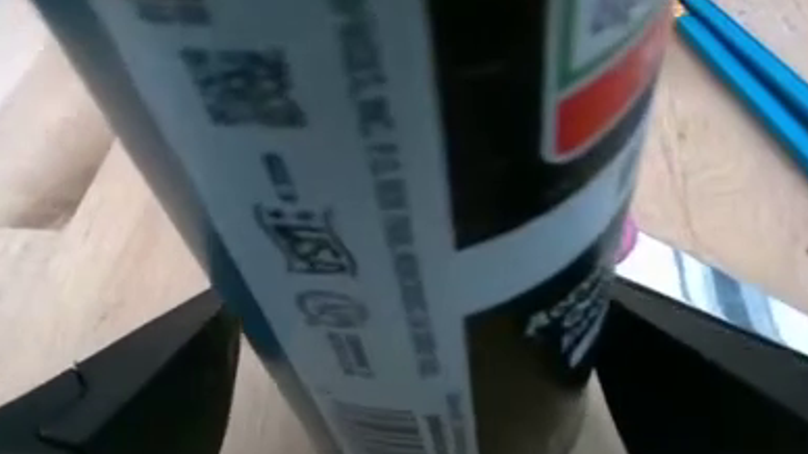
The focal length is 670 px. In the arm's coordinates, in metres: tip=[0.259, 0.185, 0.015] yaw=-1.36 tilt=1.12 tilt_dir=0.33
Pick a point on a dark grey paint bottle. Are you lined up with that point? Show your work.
Dark grey paint bottle: pixel (365, 132)
Spot straight below the gripper: (435, 399)
Gap right in the picture ≈ 0.004 m
Gap up in the picture ≈ -0.024 m, ignoring height (the point only appears above the landing spot because of the viewpoint)
Picture right, in the arm's axes = (cos(yaw), sin(yaw)) = (cos(-1.36), sin(-1.36)) = (0.209, -0.978)
Picture up, in the arm's axes = (-sin(yaw), cos(yaw)) = (0.978, 0.209)
Move = gap right × picture right + gap up × picture up = 0.004 × (0.209, -0.978) + (-0.024) × (0.978, 0.209) = (-0.023, -0.009) m
Target = tip + move = (0.259, 0.185) + (-0.023, -0.009) = (0.236, 0.176) m
Length of the move = √((-0.023)² + (-0.009)²) = 0.025 m
Lined up (within 0.02 m)? 0.025 ≥ 0.02, so no
